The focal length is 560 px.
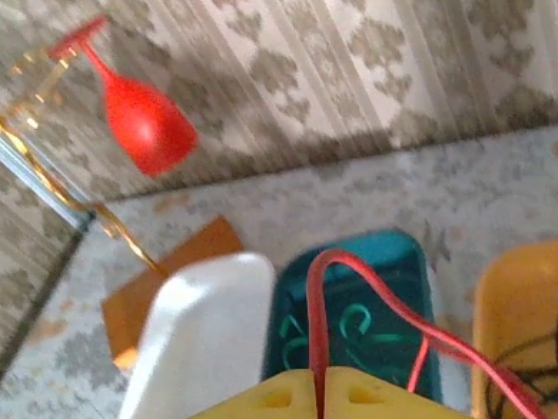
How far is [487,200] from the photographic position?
0.62 meters

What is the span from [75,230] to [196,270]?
46.8cm

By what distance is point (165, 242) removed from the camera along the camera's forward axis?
85.6 cm

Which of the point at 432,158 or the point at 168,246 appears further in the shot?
the point at 168,246

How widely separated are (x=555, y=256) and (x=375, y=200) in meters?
0.26

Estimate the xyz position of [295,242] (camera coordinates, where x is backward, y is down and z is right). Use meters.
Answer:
(-0.722, 0.042, 0.022)

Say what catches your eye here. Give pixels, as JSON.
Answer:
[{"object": "red cable", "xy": [425, 329]}]

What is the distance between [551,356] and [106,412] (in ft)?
1.65

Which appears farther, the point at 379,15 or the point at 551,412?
the point at 379,15

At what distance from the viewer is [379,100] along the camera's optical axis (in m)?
0.70

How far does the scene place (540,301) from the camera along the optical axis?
0.51 m

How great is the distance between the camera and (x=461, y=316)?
54.5 centimetres

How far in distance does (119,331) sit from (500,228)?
0.49 m

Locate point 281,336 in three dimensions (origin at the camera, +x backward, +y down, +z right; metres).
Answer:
(-0.562, 0.126, 0.003)

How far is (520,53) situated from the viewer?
59.9cm

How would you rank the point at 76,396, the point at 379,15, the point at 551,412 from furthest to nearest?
the point at 76,396 > the point at 379,15 > the point at 551,412

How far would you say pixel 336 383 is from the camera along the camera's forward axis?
0.274 ft

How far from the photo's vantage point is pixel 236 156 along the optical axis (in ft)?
2.81
